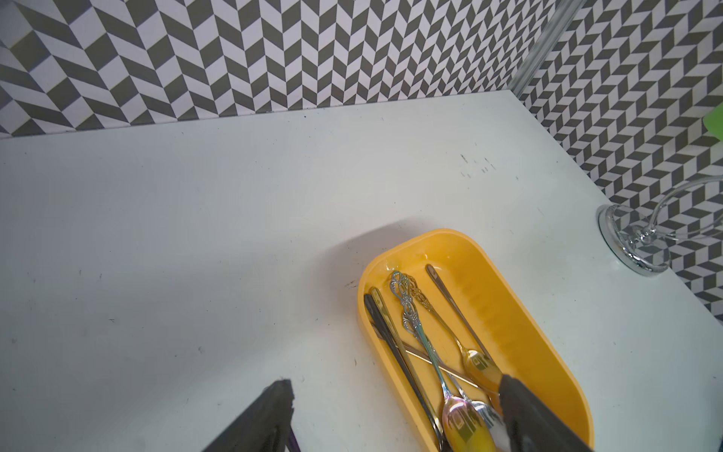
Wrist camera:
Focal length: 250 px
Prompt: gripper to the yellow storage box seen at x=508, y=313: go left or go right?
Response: Right.

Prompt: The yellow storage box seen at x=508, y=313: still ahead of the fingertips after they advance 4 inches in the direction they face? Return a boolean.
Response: True

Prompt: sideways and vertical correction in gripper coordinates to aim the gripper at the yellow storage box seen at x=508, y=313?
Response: Right: 5.6 inches and down: 4.3 inches.

